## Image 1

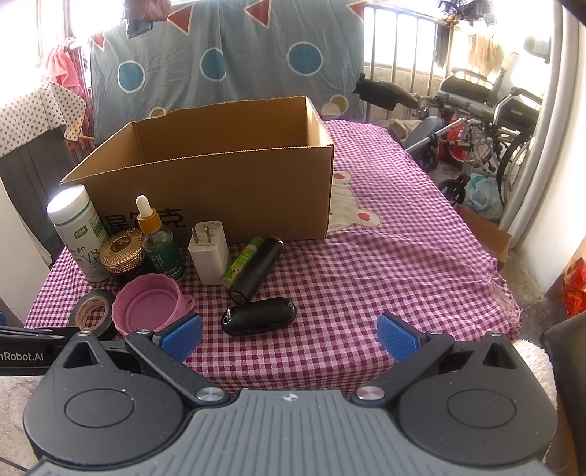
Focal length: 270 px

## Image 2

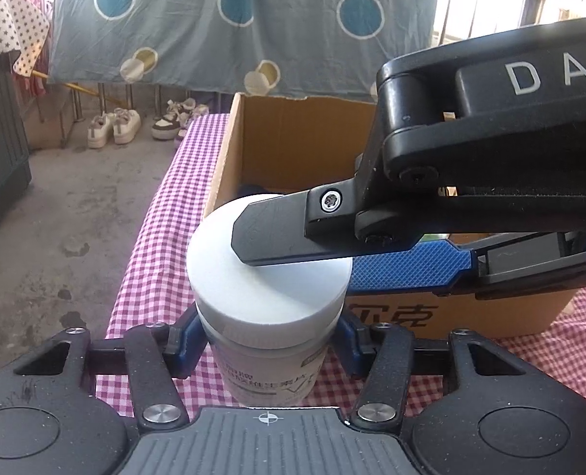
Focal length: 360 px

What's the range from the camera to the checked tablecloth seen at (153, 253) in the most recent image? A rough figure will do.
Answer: The depth is 0.30 metres.
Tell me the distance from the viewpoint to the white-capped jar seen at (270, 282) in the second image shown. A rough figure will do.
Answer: Maybe 0.10 metres.
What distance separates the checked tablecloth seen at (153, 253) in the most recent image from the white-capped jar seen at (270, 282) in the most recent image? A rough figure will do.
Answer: Somewhere around 0.23 metres.
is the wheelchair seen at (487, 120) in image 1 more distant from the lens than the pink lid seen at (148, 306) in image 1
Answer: Yes
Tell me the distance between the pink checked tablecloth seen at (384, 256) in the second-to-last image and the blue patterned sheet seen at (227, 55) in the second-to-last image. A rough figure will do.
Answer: Best guess: 1.51 metres.
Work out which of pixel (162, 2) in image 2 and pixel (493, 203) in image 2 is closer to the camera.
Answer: Pretty sure it's pixel (493, 203) in image 2.
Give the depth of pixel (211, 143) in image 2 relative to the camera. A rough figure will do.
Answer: Pixel (211, 143) in image 2 sits about 0.47 metres away.
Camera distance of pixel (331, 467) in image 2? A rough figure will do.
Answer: Its depth is about 0.05 metres.
